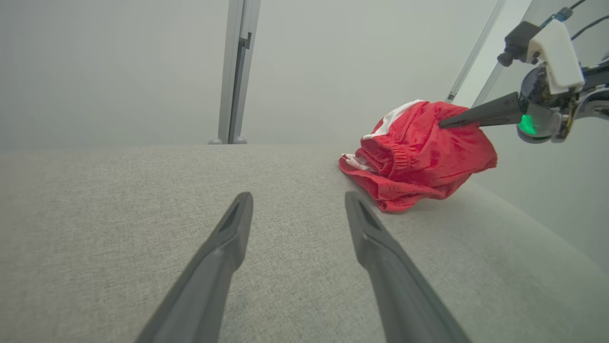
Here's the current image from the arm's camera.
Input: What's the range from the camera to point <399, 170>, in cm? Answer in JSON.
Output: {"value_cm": 28.2}
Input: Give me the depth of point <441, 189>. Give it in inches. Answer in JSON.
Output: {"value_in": 11.7}
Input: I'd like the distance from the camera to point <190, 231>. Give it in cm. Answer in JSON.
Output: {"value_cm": 18.2}
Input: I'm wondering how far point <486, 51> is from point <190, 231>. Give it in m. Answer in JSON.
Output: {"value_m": 1.364}
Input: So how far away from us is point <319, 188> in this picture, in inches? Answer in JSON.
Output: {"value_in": 11.3}
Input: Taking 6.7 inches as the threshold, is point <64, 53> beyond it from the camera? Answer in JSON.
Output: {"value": true}
